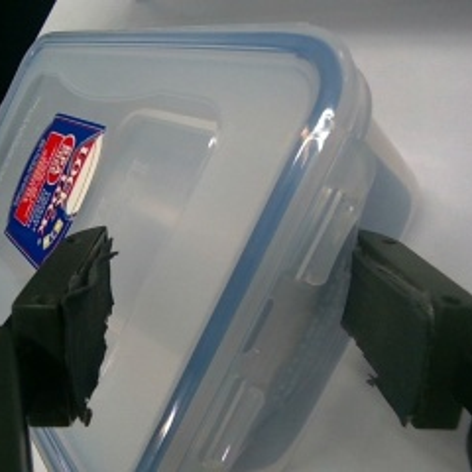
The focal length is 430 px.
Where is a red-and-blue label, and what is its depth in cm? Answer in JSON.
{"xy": [56, 179], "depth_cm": 14.9}
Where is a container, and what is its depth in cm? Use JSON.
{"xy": [177, 134], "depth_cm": 11.2}
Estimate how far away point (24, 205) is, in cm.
15.9
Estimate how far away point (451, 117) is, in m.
0.138
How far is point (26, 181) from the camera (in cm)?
16.5
